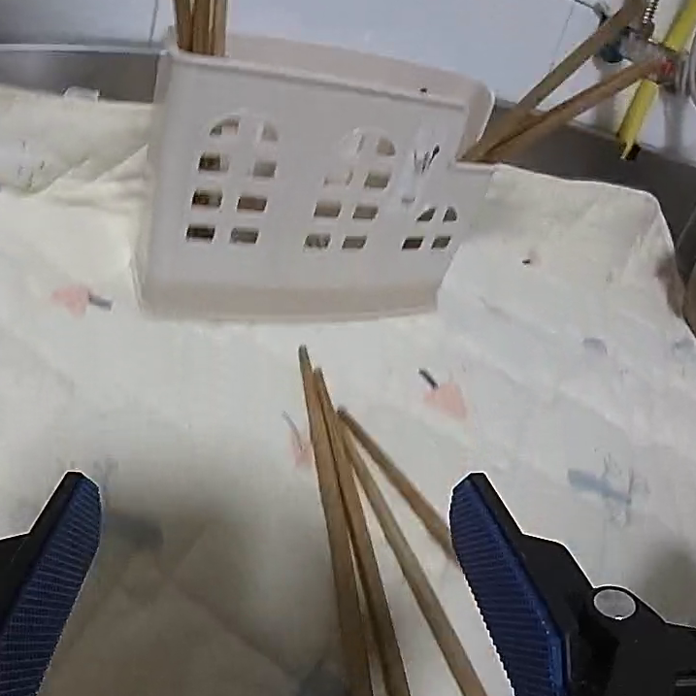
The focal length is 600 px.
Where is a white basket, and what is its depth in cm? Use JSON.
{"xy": [310, 188], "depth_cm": 28.5}
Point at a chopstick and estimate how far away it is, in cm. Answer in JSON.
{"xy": [348, 600], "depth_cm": 21.1}
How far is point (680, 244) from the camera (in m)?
0.61
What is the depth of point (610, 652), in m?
0.06
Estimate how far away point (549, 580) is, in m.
0.08
